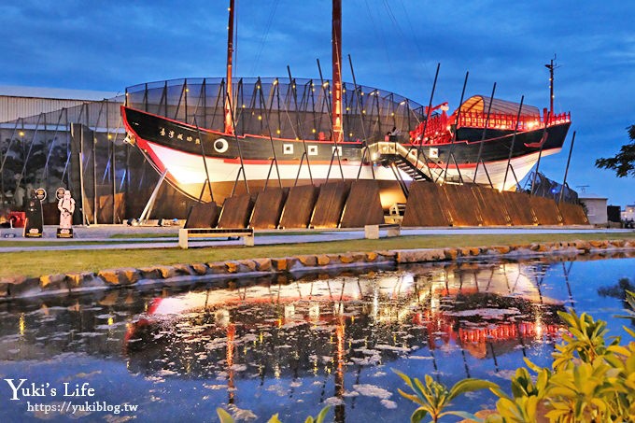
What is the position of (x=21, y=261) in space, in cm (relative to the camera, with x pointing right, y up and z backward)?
(-569, -97, -927)

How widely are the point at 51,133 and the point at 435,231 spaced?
2850 centimetres

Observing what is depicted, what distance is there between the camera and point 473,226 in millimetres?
22281

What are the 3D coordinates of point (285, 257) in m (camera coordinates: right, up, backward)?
(-0.65, -0.92, -9.75)

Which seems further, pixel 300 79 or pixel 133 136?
pixel 300 79

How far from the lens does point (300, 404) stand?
2.89 m

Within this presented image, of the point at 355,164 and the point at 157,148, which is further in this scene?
the point at 355,164

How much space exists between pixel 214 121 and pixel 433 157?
18229 millimetres

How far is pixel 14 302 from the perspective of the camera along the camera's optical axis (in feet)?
21.1

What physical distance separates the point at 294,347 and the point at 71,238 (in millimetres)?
15631

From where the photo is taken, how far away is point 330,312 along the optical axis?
5.72 metres

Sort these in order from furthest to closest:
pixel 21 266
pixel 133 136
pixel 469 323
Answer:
pixel 133 136 → pixel 21 266 → pixel 469 323

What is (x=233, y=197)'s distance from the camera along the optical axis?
22.1m

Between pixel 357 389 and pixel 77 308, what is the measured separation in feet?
14.1

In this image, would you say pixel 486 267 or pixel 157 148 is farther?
pixel 157 148

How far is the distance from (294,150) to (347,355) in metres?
32.3

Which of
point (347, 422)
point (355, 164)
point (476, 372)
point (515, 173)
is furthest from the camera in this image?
point (515, 173)

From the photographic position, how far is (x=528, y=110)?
148ft

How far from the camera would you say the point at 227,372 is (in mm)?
3523

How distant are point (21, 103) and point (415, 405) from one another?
4346 centimetres

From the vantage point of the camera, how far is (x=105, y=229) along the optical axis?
20703 mm

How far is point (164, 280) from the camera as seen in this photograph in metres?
8.08

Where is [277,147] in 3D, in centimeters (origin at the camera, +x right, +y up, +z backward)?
(-289, 469, -3512)
